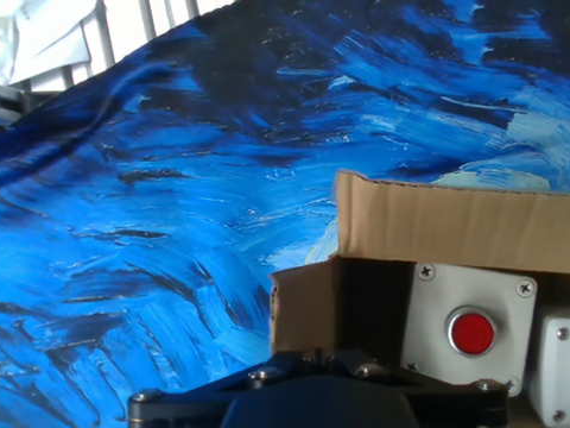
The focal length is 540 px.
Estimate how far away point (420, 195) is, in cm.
24.7
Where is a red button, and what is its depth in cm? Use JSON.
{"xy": [473, 333], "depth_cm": 31.4}
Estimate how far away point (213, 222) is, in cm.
43.4
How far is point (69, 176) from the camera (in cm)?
44.7
